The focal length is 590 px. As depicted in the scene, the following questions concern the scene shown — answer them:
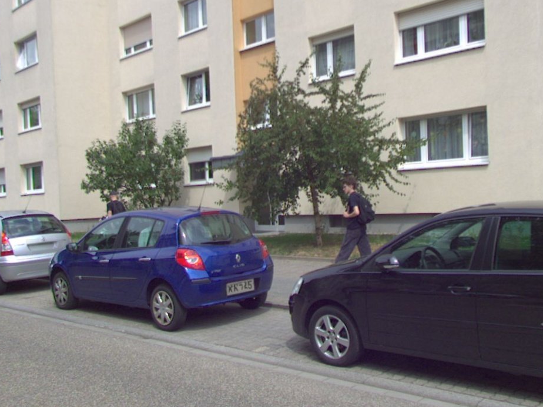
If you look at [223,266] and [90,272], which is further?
[90,272]

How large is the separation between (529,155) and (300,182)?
5.26 meters

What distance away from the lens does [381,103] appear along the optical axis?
14945 millimetres

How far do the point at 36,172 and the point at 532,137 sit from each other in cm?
2195

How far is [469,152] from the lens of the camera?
14614 millimetres

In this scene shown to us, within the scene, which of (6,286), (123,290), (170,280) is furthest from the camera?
(6,286)

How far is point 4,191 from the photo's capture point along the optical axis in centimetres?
2812

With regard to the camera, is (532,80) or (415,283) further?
(532,80)

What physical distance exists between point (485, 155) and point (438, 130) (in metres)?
1.68

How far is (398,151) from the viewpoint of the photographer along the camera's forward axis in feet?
45.4

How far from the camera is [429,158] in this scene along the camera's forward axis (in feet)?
50.8

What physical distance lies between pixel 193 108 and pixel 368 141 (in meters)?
10.1

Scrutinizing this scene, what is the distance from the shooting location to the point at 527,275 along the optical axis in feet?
14.0

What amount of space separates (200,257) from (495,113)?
9519 millimetres

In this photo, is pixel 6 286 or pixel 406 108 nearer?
pixel 6 286

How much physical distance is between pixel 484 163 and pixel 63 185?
17282mm

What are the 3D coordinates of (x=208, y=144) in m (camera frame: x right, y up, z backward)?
(-2.27, 2.07, -21.25)

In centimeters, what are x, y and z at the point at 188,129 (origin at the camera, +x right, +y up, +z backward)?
(-310, 271, -2203)

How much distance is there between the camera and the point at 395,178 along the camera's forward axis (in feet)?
45.7

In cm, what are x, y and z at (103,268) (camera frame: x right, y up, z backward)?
(-230, -85, -796)

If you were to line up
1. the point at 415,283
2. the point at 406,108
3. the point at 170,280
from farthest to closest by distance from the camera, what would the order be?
the point at 406,108 > the point at 170,280 > the point at 415,283

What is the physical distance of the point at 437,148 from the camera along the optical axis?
1557 centimetres

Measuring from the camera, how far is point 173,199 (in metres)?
22.6
